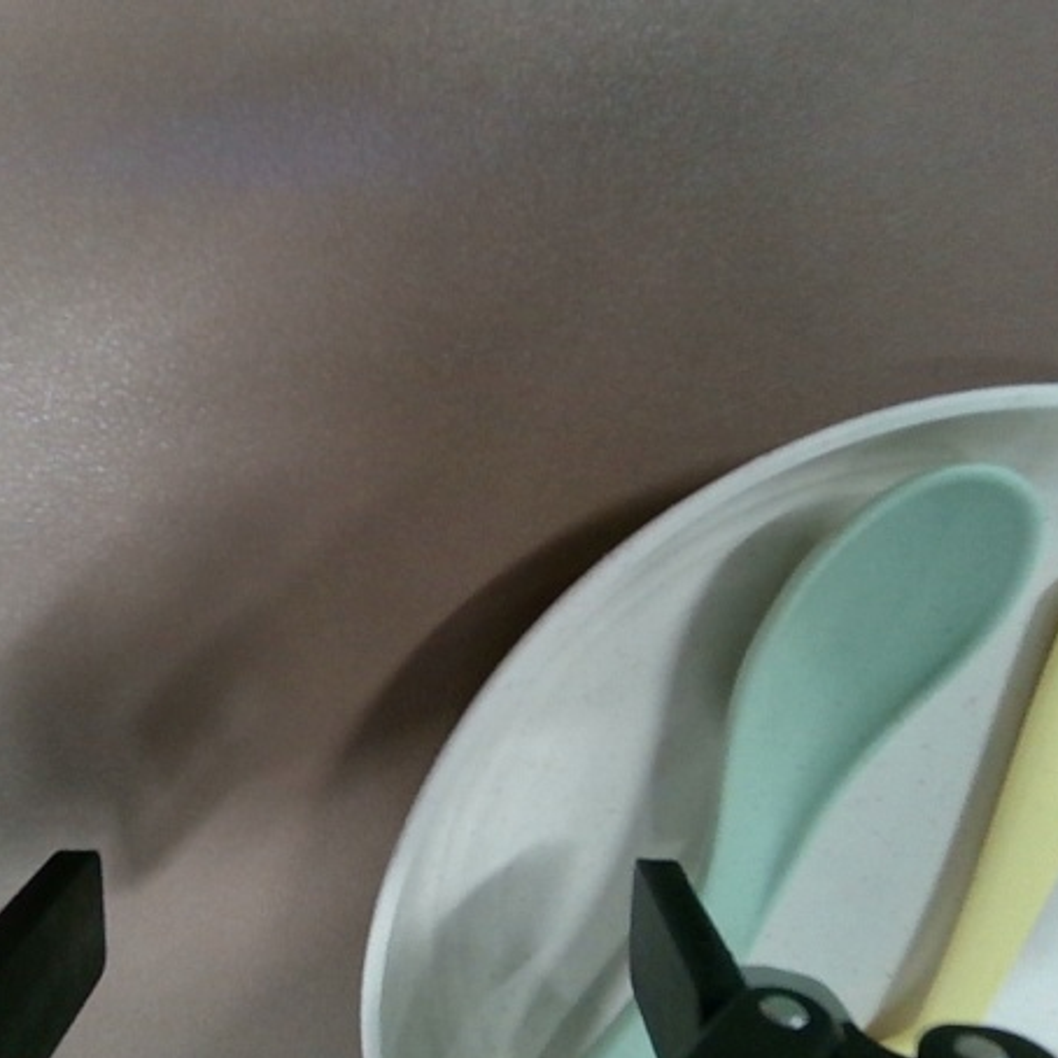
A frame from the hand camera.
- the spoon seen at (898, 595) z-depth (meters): 0.141
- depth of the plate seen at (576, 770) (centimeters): 16.0
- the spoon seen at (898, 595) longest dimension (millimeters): 73
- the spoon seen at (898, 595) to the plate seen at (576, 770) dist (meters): 0.060
